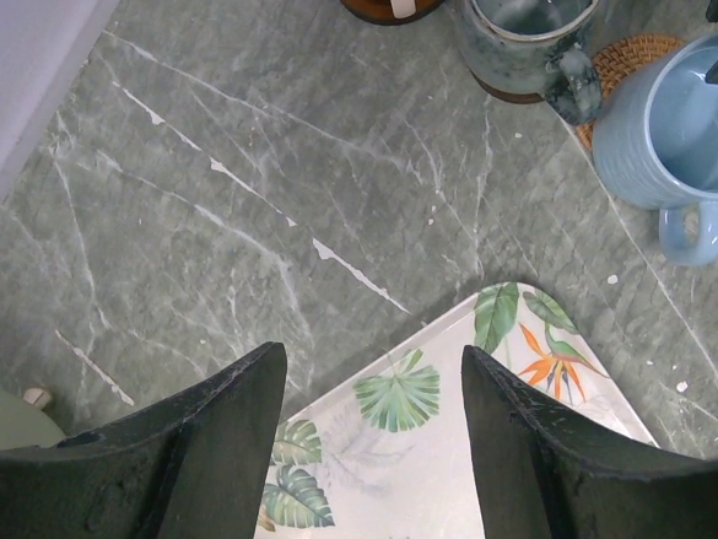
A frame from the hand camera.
Prompt: In a left-right mirrored copy of this photo, which side shows the woven coaster @ x=626, y=55, right or left? Answer in JSON.
Response: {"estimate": "left"}

Prompt: With the gripper at the image centre, which of its sides is more likely to bump the light blue cup, right or left? Answer in JSON.
Response: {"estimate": "right"}

Prompt: After exchanging the two side halves of this picture, would the left half contain the part of the woven coaster @ x=626, y=55? Answer in JSON.
Response: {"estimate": "yes"}

Prompt: Suppose a robot drags the light blue cup a little to the right. Relative to the image, is that toward the centre or away from the centre? Answer in JSON.
Response: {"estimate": "away from the centre"}

